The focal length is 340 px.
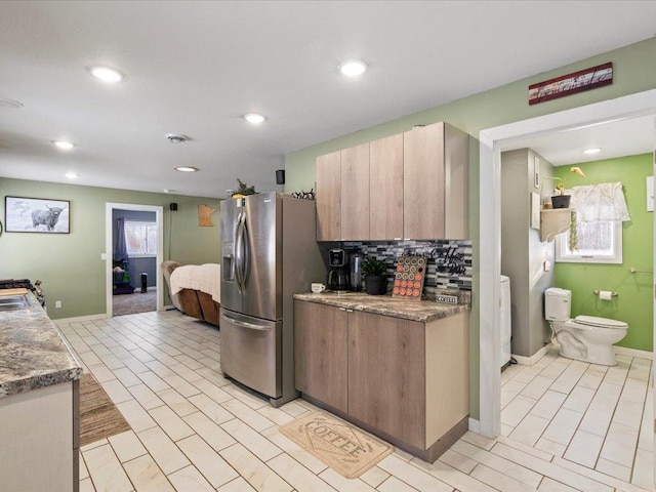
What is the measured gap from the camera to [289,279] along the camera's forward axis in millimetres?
2887

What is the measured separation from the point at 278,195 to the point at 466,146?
4.94 feet

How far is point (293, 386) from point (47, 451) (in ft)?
6.71

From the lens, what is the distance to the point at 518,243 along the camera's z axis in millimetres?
3770

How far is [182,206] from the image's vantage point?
288 inches

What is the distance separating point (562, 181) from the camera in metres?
4.44

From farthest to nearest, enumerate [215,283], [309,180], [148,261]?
[148,261], [215,283], [309,180]

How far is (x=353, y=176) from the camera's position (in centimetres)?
277

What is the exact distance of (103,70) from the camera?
2057 millimetres

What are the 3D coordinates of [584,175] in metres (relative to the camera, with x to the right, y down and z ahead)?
(3.28, -0.90, 4.30)

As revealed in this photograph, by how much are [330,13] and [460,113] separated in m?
1.35

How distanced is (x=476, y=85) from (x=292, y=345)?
245cm

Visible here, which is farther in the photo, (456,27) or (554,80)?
(554,80)

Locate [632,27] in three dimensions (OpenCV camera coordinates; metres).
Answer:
(1.52, -1.09, 1.67)

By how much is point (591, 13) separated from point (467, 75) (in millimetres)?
672

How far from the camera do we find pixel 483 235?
2.37 m

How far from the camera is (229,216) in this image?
3.30 metres

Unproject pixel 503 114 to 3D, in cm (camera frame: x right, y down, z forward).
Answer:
(120, -90, 229)

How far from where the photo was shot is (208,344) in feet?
15.0

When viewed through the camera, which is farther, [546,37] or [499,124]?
[499,124]

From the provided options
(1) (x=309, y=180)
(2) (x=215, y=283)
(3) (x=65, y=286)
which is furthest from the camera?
(3) (x=65, y=286)

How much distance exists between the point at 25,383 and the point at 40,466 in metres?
0.27

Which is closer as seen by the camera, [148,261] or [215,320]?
[215,320]
